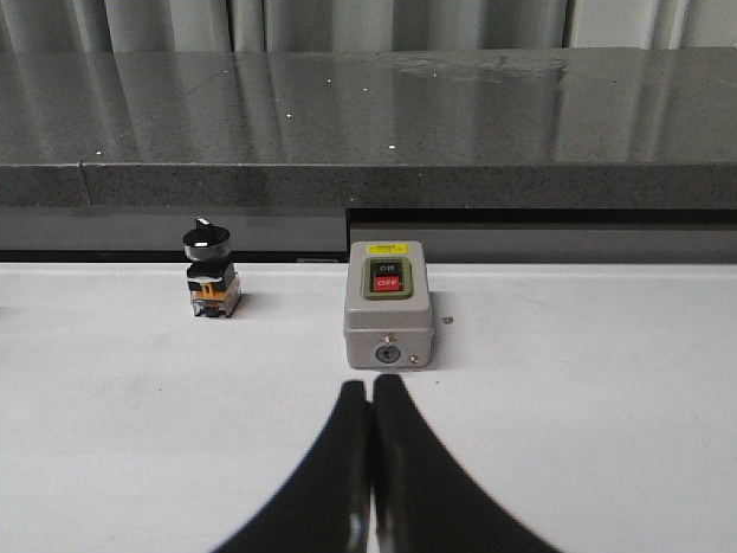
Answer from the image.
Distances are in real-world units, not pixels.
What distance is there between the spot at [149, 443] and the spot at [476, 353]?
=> 8.6 inches.
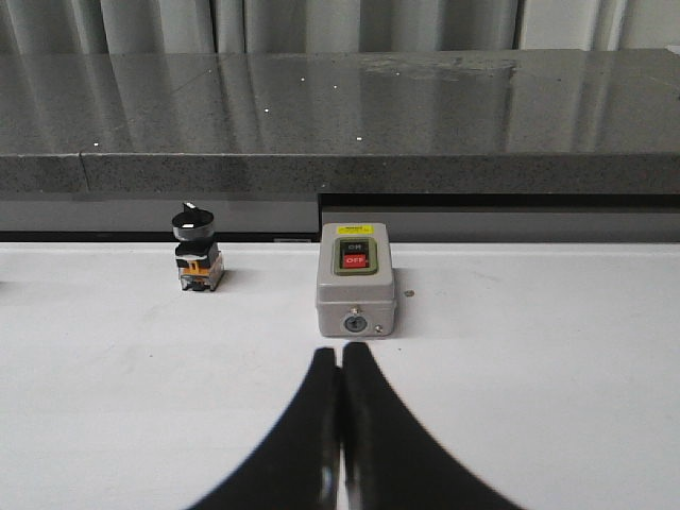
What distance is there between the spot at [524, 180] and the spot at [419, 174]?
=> 3.7 inches.
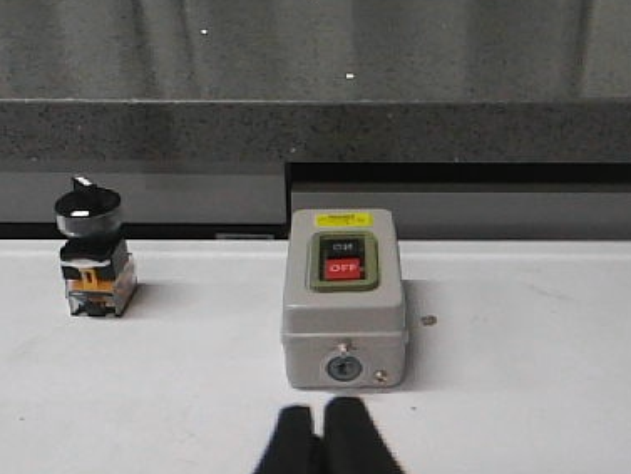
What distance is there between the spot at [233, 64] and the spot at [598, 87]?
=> 9.1 inches.
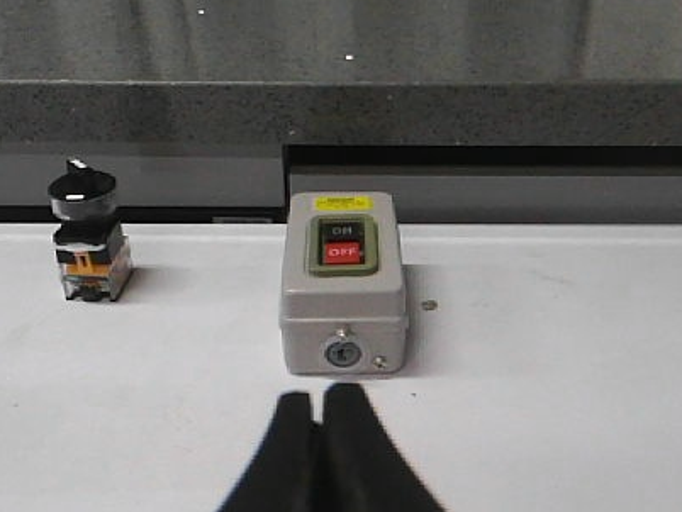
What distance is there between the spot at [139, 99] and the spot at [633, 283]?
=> 11.7 inches.
